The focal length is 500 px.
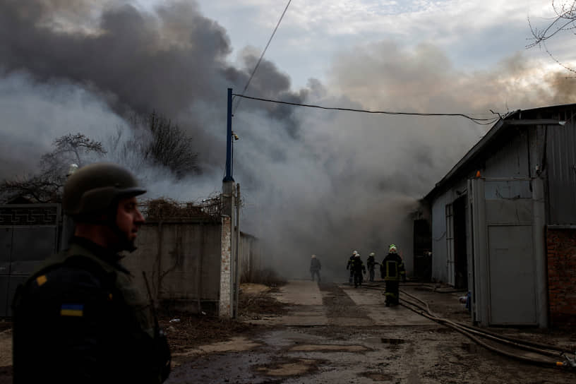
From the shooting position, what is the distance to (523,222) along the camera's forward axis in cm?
1002

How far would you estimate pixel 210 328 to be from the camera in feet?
31.9

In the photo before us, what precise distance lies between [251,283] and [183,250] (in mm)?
12043

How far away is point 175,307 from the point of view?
10.6 m

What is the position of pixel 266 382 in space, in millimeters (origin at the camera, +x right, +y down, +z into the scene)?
(-260, 2301, 6047)

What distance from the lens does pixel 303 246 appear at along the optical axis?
105 ft

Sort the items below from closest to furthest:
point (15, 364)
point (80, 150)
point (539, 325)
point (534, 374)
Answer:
1. point (15, 364)
2. point (534, 374)
3. point (539, 325)
4. point (80, 150)

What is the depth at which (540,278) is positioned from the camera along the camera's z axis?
385 inches

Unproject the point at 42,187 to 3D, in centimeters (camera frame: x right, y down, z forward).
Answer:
(-1333, -25, 2708)

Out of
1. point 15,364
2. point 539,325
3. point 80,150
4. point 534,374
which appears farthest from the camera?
point 80,150

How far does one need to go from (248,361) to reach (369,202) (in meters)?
23.9

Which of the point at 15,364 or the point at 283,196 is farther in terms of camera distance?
the point at 283,196

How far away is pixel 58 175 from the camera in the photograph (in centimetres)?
2775

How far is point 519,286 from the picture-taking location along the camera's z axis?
9.89 meters

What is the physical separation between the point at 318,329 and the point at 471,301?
3.18 m

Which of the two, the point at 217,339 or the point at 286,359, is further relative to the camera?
the point at 217,339

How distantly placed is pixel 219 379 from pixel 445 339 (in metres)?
4.56

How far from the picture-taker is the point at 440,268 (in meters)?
24.2

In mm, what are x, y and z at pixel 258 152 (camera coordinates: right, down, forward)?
(-1621, -2167, 27656)

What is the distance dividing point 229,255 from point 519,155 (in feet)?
22.8

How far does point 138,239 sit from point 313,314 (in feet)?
15.5

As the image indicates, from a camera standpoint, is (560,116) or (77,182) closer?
(77,182)

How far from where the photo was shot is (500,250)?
1004 centimetres
